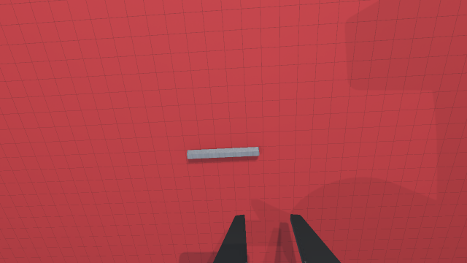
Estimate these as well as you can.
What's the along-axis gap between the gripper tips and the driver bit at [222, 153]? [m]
0.016 m
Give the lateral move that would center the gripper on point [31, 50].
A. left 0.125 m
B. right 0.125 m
A
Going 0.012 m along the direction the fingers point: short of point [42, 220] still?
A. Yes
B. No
A
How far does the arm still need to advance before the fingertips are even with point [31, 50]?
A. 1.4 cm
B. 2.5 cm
B
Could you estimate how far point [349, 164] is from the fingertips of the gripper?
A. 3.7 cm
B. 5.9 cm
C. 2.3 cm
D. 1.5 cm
B
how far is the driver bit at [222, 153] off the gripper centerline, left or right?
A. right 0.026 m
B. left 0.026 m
B
